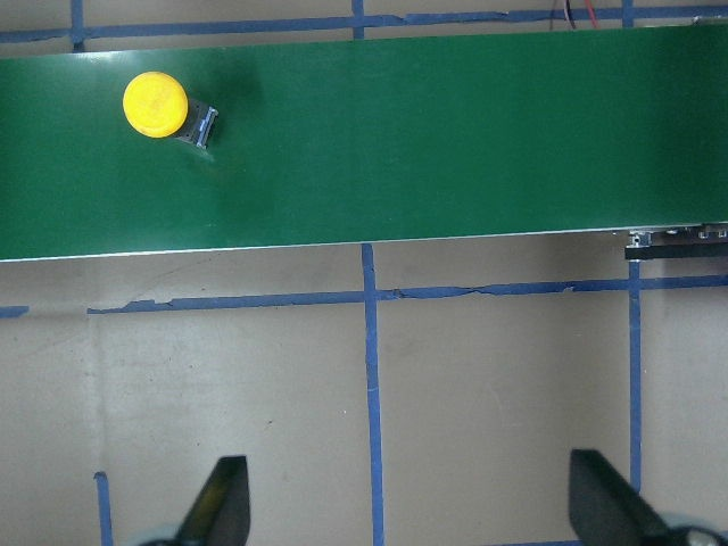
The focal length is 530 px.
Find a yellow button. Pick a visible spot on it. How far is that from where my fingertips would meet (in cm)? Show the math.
Where the fingertips would meet: pixel (405, 463), depth ~ 16.0 cm
Yellow button: pixel (155, 99), depth ~ 35.6 cm
Ahead = object depth - fingertip depth = 35.6 - 16.0 = 19.6 cm
Right of the fingertips ~ -15.4 cm
Down from the fingertips ~ -17.5 cm
Straight-line distance = sqrt(ahead**2 + right**2 + down**2) = sqrt(19.6**2 + (-15.4)**2 + (-17.5)**2) = 30.5 cm
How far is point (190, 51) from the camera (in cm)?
39.1
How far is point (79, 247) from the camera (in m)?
0.395
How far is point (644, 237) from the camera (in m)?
0.433
